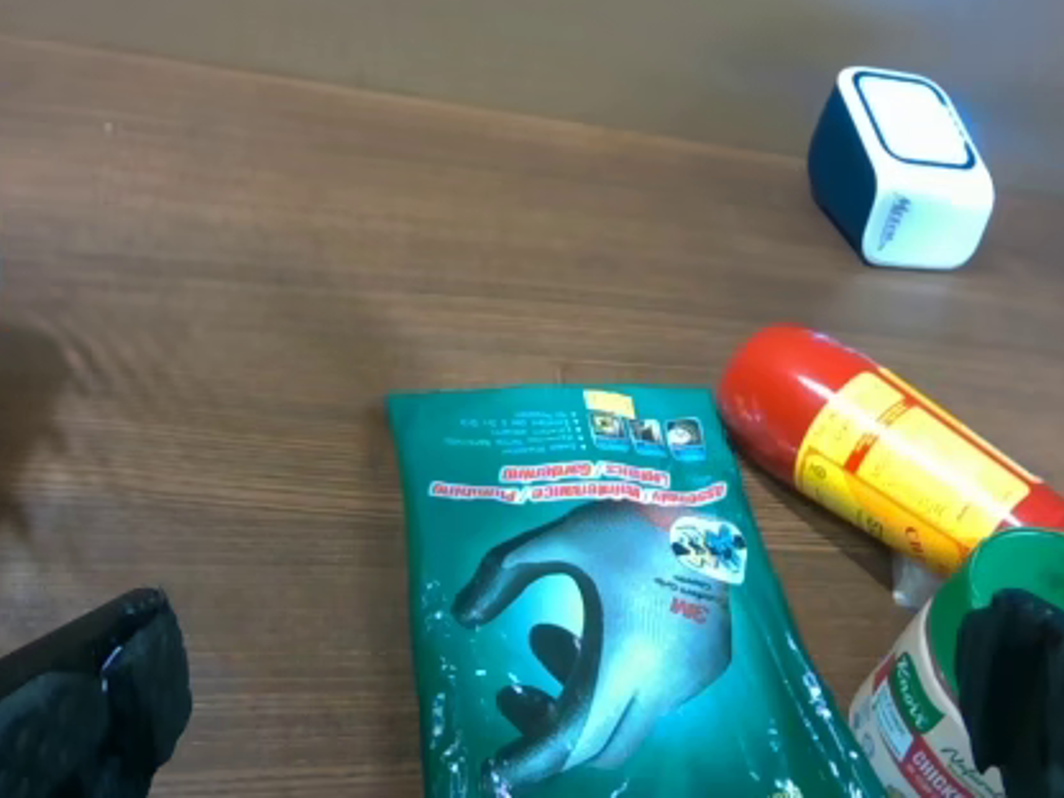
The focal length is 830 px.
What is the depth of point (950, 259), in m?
0.538
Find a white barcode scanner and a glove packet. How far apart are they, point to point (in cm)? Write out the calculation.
White barcode scanner: at (899, 172), depth ≈ 50.6 cm
Glove packet: at (620, 681), depth ≈ 24.5 cm
Offset across the image ≈ 27.2 cm
Depth offset = 50.6 - 24.5 = 26.1 cm
Distance = √(offset across the image² + depth offset²) = √(27.2² + 26.1²) = 37.7 cm
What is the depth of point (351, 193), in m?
0.471
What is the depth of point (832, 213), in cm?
56.1
